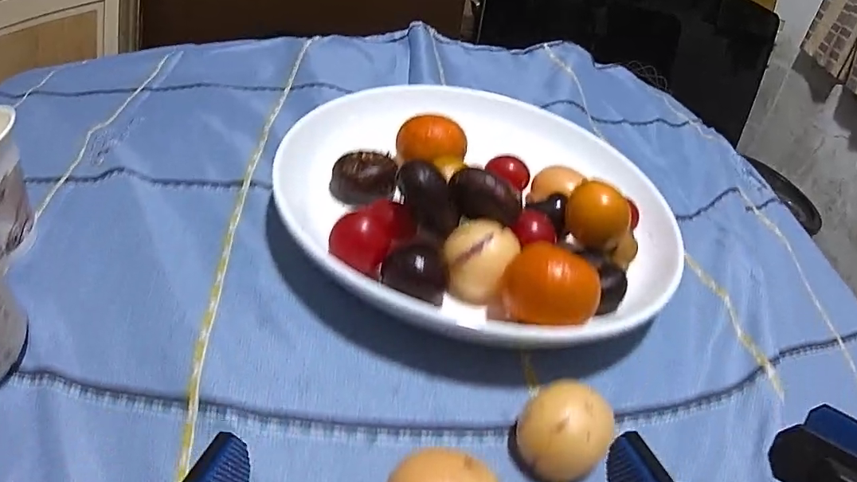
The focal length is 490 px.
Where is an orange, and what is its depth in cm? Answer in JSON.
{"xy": [551, 284], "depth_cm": 20.9}
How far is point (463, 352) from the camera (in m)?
0.238
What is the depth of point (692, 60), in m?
1.172
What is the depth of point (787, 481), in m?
0.115
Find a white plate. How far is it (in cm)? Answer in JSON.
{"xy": [365, 119], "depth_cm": 33.4}
